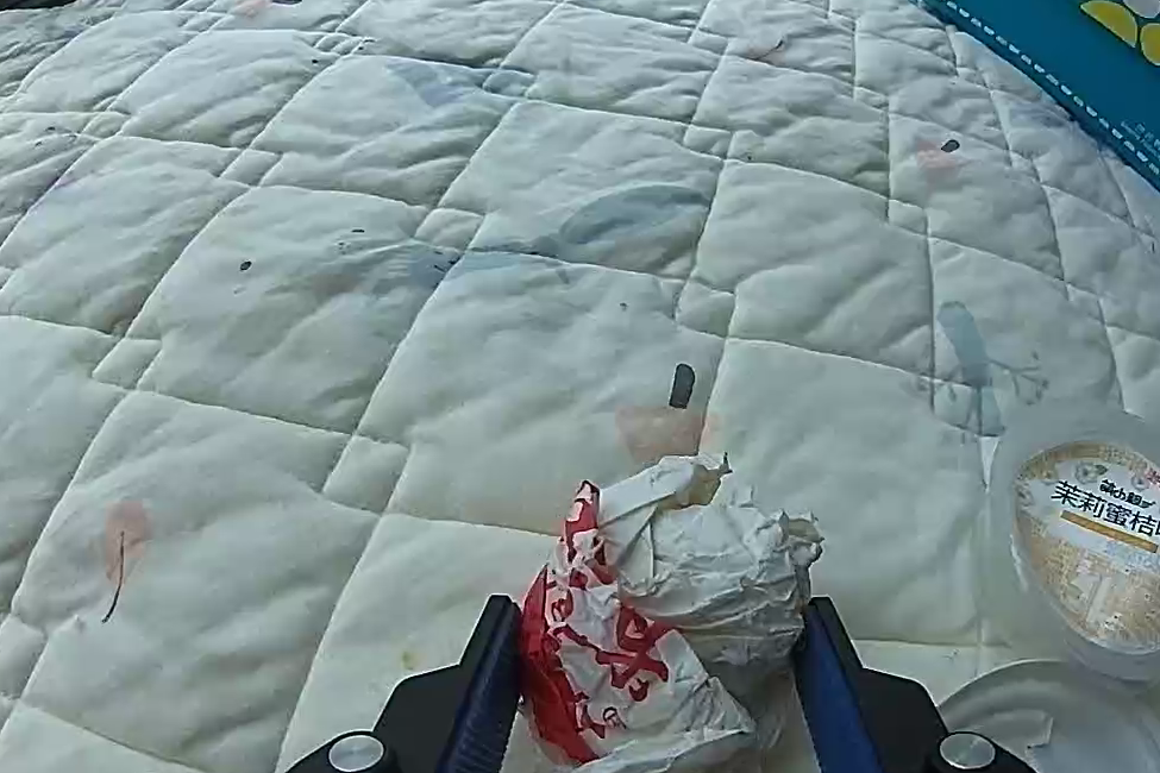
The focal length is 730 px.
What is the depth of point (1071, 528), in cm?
14.5
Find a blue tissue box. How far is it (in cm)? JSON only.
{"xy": [1141, 76], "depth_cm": 27.6}
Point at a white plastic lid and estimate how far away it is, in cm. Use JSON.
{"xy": [1095, 554], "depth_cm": 13.9}
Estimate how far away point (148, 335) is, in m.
0.15
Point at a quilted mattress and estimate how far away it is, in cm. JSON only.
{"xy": [156, 371], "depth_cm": 14.9}
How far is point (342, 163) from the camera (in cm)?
19.7
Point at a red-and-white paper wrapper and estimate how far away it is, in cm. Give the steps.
Pixel: (671, 586)
Endpoints: (523, 624), (767, 674)
Apparent span = sqrt((767 - 523)^2 + (674 - 624)^2) = 249 px
Actual span: about 3.9 cm
Depth = focal length * actual span / apparent span = 730 * 3.9 / 249 = 11.4 cm
